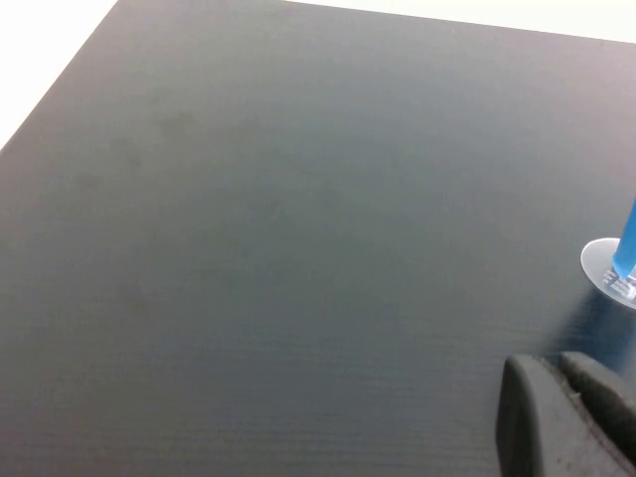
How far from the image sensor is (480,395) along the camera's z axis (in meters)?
0.240

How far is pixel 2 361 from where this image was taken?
0.748 feet

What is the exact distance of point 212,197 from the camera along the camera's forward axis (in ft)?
1.066

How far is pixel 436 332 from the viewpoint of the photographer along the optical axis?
264mm

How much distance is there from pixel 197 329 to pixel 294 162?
14.4cm

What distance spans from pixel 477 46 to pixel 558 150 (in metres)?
0.186

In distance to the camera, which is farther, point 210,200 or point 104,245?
point 210,200

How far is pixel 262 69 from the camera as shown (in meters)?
0.462

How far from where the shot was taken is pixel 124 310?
0.835 ft

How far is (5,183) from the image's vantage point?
1.031ft

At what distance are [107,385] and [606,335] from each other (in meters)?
0.214

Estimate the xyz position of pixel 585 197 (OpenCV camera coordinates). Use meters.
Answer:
(0.160, -0.029, 0.367)

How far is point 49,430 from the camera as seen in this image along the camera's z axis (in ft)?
0.682

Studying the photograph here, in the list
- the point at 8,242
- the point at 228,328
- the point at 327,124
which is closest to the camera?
the point at 228,328

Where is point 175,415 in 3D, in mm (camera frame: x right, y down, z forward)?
(-52, 61, 218)

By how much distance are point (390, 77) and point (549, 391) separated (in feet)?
1.358

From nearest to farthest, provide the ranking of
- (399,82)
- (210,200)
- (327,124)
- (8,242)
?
(8,242) < (210,200) < (327,124) < (399,82)

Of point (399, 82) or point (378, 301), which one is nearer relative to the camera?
point (378, 301)

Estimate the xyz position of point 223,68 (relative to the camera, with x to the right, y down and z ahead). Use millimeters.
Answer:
(-73, -133, 456)

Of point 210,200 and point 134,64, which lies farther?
point 134,64

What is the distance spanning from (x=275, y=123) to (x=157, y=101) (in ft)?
0.262

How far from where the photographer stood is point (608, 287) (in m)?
0.300

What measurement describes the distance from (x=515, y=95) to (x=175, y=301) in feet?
1.095
